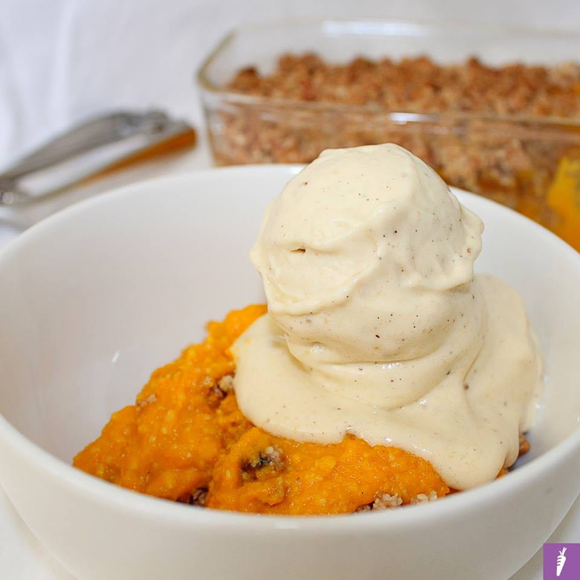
> From this photo, how wide is the scoop of ice cream seen at (x=385, y=319)? Measure in cm. Answer in a sentence.
My estimate is 6.8 centimetres.
> How far is the scoop of ice cream seen at (x=385, y=319) located from the mashed pumpkin seen at (x=240, y=453)? Measure in cm. Answer in a sentence.
That's roughly 4.7 centimetres.
> Depth to the mashed pumpkin, please. Measure in cm. Tell me briefly.
26.2 centimetres from the camera.
